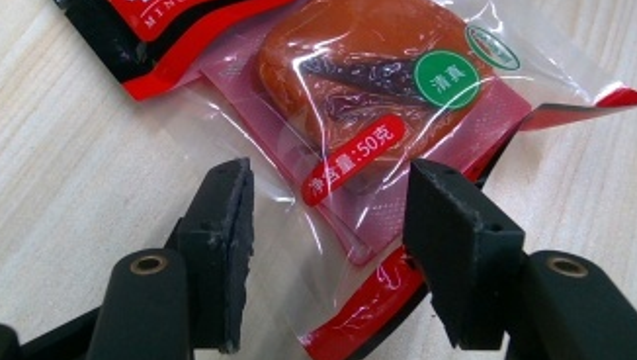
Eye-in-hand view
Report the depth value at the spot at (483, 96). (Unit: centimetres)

10.9 cm.

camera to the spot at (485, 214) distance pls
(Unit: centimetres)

6.8 cm.

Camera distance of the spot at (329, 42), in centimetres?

11.1 cm.

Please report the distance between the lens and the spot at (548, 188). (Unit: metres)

0.136 m.

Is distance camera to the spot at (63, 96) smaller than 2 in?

No.

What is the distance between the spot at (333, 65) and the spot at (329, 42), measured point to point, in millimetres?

7 mm.

